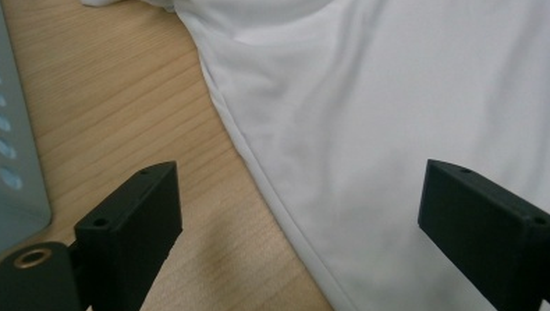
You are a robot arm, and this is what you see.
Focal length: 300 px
<question>please estimate depth for the spot at x=219, y=168
Roughly is fine.</question>
<answer>13 centimetres</answer>
<question>How far off is the spot at x=428, y=74 from whoever took this picture? Roughly is fine.</question>
<answer>15 centimetres</answer>
<question>From the camera, how far is the spot at x=316, y=276? Roughly is fine.</question>
<answer>11 centimetres</answer>
<question>From the spot at x=219, y=168, how far is the spot at x=268, y=222? Roughly is fine.</question>
<answer>3 centimetres</answer>
<question>Tell me the distance from the viewpoint to the spot at x=266, y=169. Roughly is fine.</question>
<answer>13 centimetres</answer>
<question>Give me the depth of the spot at x=237, y=101. Roughly is fine.</question>
<answer>15 centimetres</answer>
<question>Could you tell me how far apart the spot at x=169, y=73 and the spot at x=428, y=74 really are? Roughly is fine.</question>
<answer>13 centimetres</answer>
<question>Between the spot at x=268, y=222 and the spot at x=169, y=73, what's closest to the camera?</question>
<answer>the spot at x=268, y=222</answer>
